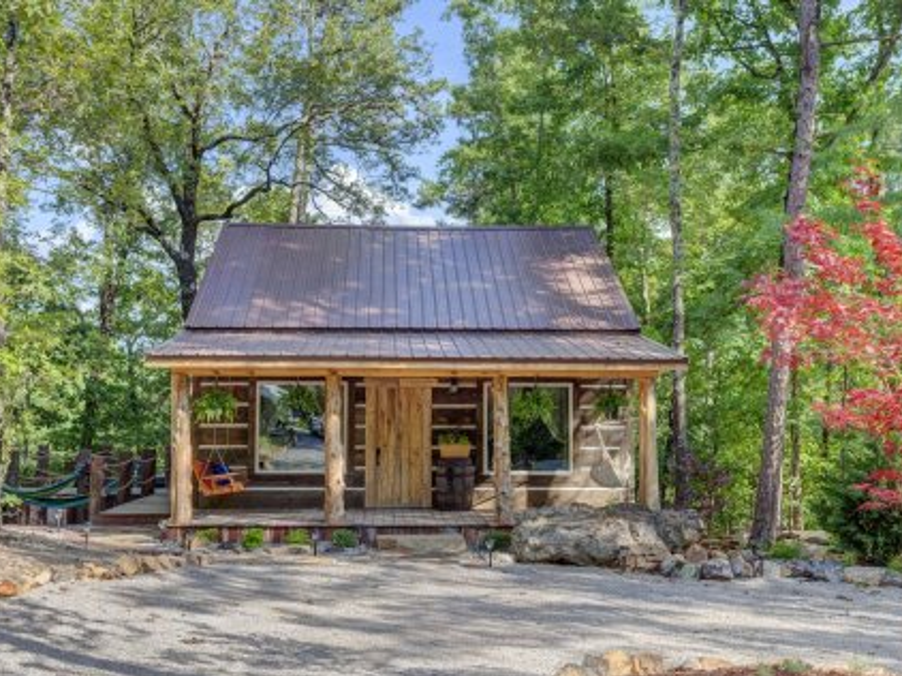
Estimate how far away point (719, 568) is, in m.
9.184
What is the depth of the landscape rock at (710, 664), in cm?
521.5
